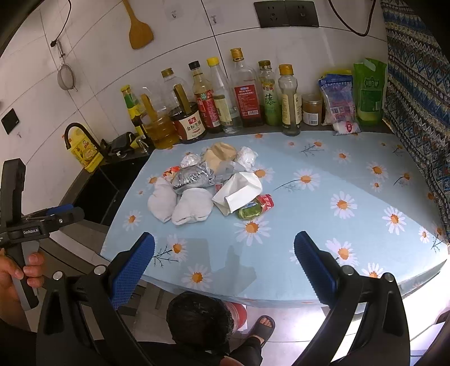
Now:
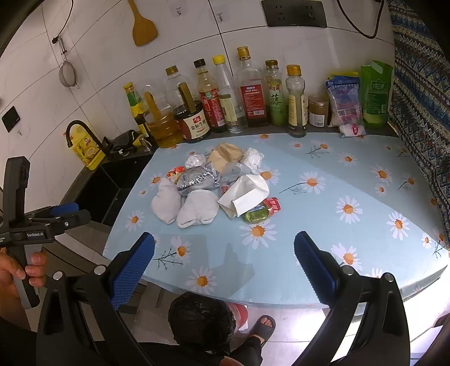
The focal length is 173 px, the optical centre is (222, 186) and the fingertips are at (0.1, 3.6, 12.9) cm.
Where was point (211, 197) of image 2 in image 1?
[206, 195]
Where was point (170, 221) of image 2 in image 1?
[166, 220]
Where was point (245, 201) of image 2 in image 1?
[237, 197]
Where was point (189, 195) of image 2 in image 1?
[184, 193]
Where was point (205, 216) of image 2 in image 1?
[199, 213]
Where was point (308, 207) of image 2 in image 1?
[302, 203]
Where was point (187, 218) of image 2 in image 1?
[182, 216]
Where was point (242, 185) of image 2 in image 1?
[235, 182]
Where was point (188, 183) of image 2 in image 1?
[182, 181]
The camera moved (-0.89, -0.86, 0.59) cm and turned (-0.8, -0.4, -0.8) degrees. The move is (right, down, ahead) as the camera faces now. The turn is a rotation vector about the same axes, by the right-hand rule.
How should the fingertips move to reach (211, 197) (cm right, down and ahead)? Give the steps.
Same point in image 1: (206, 195)
Lens distortion: small
Without the rotation = (206, 195) rotated by (0.8, 0.4, 0.8) degrees = (207, 192)
Parallax in y = 192 - 197 = -5 px, too small to triangulate
Estimated depth ~ 34.0 cm
Right of the camera = (x - centre x) * depth / focal length = (211 - 222) * 34.0 / 173 = -2.2 cm
Down from the camera = (y - centre y) * depth / focal length = (197 - 186) * 34.0 / 173 = 2.2 cm
Offset = (right, down, depth) - fingertips = (-2.2, 2.2, 34.0) - (0.1, 3.6, 12.9) = (-2.3, -1.4, 21.1) cm
Between the fingers? no
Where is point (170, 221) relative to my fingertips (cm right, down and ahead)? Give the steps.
Same point in image 1: (166, 220)
Lens distortion: small
Without the rotation = (166, 220) rotated by (0.8, 0.4, 0.8) degrees = (167, 217)
Parallax in y = 217 - 221 = -4 px, too small to triangulate
Estimated depth ~ 35.3 cm
Right of the camera ~ -11.3 cm
Down from the camera ~ 7.5 cm
Offset = (right, down, depth) - fingertips = (-11.3, 7.5, 35.3) - (0.1, 3.6, 12.9) = (-11.4, 3.9, 22.4) cm
Between the fingers? no
